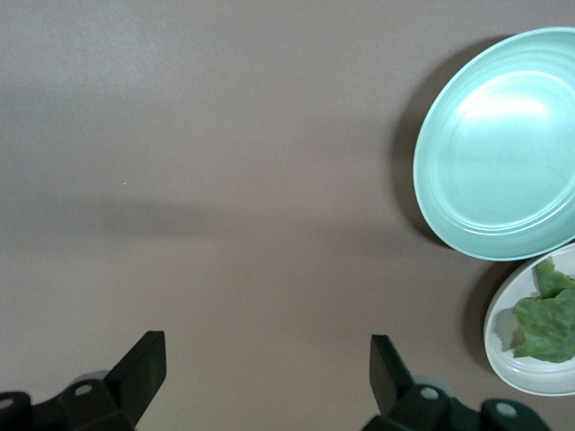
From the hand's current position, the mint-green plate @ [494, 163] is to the right.
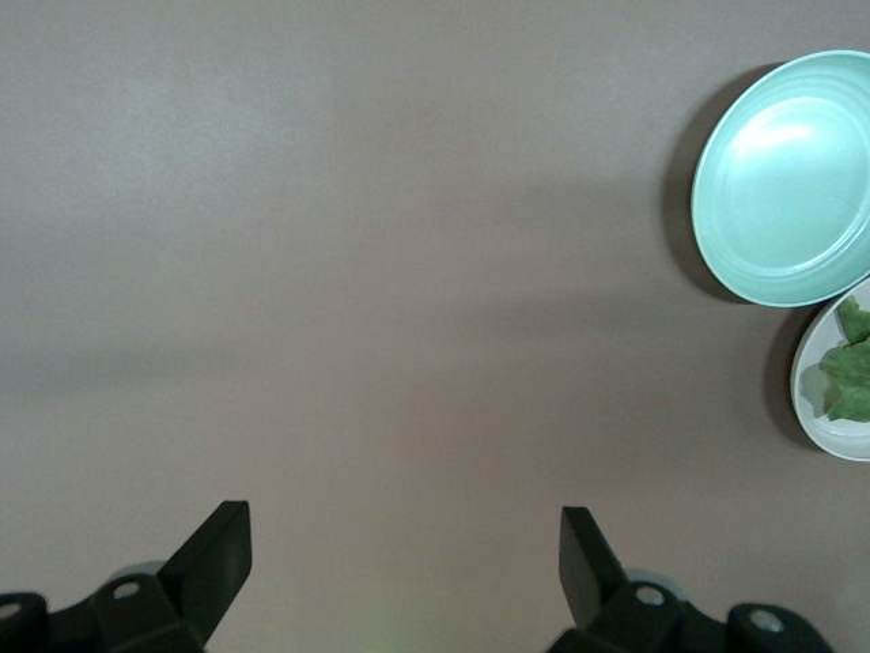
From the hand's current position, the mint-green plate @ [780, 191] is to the right.
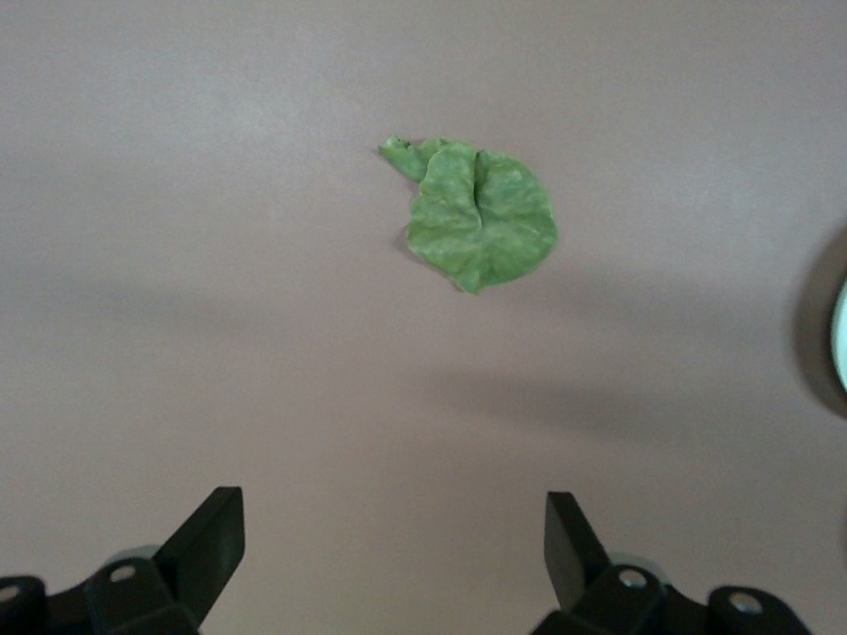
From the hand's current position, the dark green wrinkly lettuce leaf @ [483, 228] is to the right.
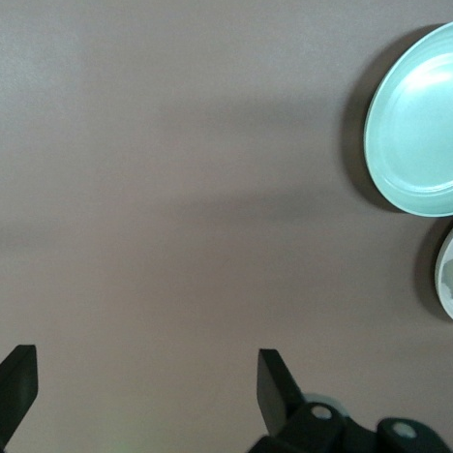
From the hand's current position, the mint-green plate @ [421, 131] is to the right.
